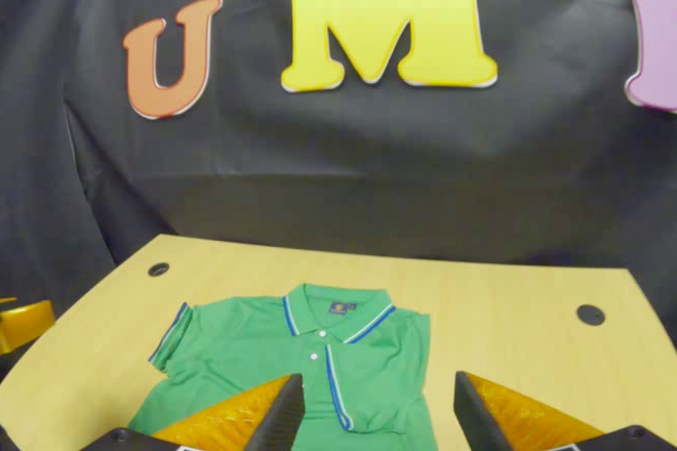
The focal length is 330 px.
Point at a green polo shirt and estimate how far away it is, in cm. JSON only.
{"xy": [361, 386], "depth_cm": 36.2}
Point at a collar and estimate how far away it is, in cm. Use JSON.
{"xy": [370, 299], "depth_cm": 52.1}
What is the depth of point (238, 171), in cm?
59.7
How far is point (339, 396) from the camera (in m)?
0.344
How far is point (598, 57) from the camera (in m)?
0.347
